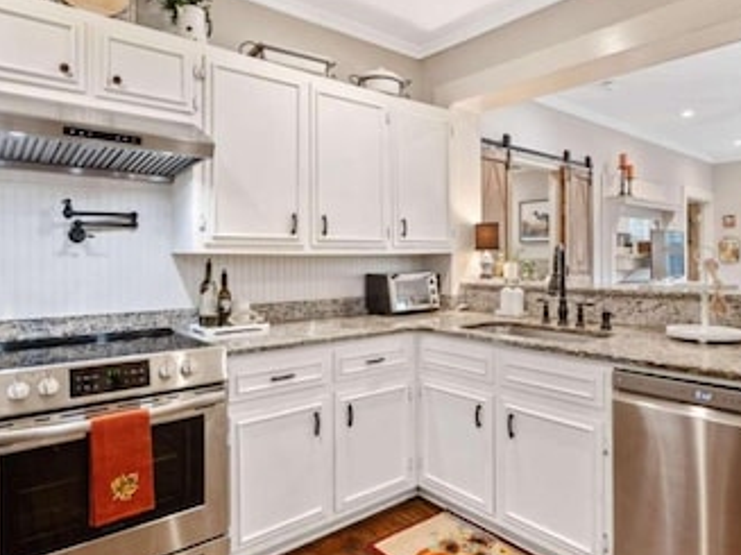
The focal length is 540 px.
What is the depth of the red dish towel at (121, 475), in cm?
182.6
